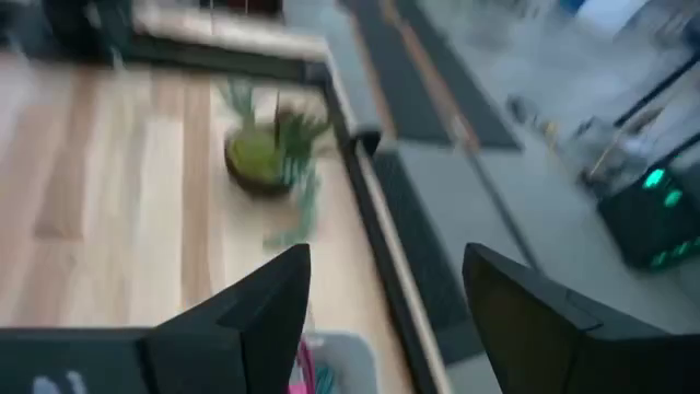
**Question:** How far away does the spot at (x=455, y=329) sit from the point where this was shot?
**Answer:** 122.6 centimeters

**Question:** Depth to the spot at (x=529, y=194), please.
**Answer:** 213.2 centimeters

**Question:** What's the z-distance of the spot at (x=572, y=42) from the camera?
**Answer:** 421.8 centimeters

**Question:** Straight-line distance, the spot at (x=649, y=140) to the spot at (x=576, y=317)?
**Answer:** 383.5 centimeters

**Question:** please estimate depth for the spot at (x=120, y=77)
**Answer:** 49.6 centimeters

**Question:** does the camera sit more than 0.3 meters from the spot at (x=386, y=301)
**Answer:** Yes

